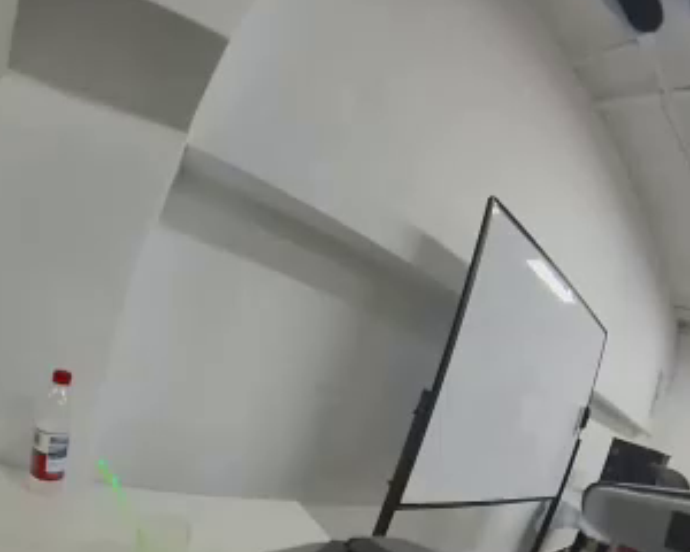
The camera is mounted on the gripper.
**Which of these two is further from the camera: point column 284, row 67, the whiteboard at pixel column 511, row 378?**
When point column 284, row 67 and the whiteboard at pixel column 511, row 378 are compared by camera distance, the farther is the whiteboard at pixel column 511, row 378.

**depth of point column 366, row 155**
Along the camera's viewing axis, point column 366, row 155 is 90.7 centimeters out.

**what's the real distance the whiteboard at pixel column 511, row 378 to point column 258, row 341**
The direct distance between the whiteboard at pixel column 511, row 378 and point column 258, row 341 works out to 75.1 centimeters.

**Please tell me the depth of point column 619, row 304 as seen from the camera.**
The camera sees point column 619, row 304 at a depth of 196.0 centimeters.

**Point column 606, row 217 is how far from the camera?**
In camera coordinates, point column 606, row 217 has a depth of 182.2 centimeters.

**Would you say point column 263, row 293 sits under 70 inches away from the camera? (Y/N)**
Y

